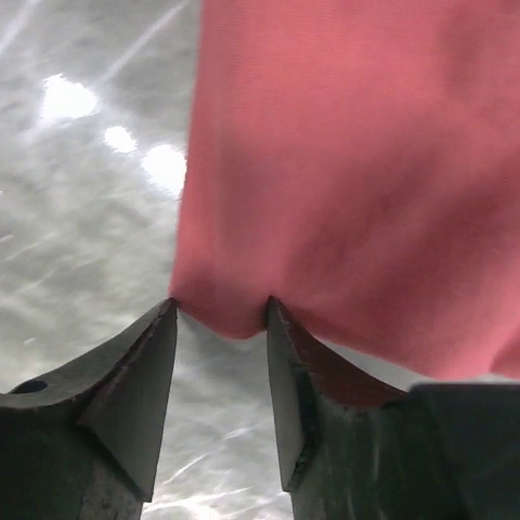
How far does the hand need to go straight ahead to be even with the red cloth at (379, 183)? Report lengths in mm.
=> 25
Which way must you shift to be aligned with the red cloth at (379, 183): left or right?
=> right
